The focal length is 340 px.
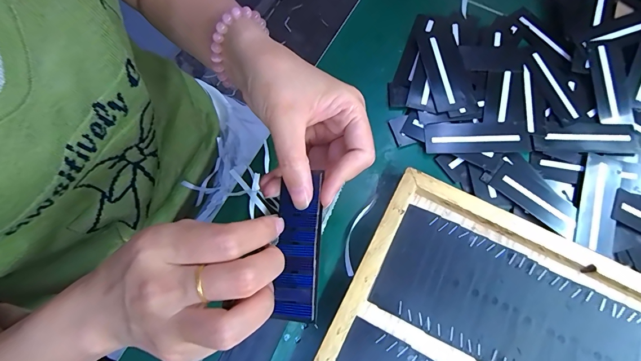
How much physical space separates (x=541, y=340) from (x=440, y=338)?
77 millimetres

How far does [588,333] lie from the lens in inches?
10.42

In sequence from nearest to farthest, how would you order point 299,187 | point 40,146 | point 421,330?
point 299,187 → point 40,146 → point 421,330

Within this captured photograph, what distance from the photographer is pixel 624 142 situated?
316 millimetres

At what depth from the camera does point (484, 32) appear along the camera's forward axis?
35.8 centimetres

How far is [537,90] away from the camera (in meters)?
0.336

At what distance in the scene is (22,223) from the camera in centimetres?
24.9

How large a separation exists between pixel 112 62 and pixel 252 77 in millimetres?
117

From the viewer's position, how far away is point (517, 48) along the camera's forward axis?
351mm

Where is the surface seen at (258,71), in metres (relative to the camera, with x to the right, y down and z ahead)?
(-0.039, -0.068, 0.213)

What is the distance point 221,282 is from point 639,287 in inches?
12.39

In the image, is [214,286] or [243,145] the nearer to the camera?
[214,286]

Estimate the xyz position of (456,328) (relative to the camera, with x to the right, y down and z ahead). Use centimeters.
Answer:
(10.8, 11.7, 26.9)

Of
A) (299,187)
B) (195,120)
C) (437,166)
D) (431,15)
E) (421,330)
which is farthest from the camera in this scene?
(195,120)

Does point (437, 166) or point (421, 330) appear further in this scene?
point (437, 166)

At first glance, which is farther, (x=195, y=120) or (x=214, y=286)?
(x=195, y=120)

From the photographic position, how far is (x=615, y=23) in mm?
338

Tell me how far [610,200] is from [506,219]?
4.06 inches

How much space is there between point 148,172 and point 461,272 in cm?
30.1

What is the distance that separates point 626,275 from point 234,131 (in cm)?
42.5

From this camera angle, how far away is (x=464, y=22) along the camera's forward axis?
363 mm

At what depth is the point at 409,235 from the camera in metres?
0.296

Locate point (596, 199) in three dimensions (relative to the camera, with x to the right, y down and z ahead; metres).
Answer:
(0.242, 0.017, 0.297)
